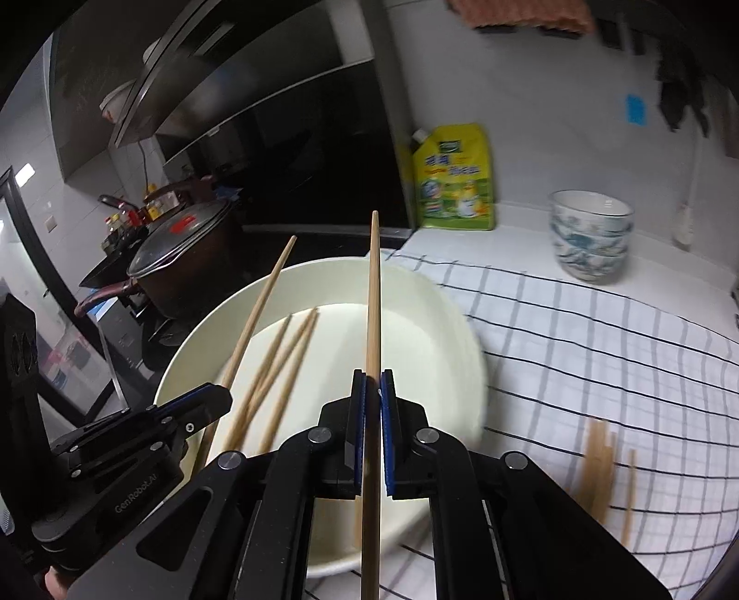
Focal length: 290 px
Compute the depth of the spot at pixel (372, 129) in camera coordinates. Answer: 14.1 in
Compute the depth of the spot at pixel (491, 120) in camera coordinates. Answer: 12.9 in
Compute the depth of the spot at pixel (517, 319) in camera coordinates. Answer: 11.2 in
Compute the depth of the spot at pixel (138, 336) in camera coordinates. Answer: 18.7 in
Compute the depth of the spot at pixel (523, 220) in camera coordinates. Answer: 15.9 in
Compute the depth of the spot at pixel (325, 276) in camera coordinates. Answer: 12.3 in
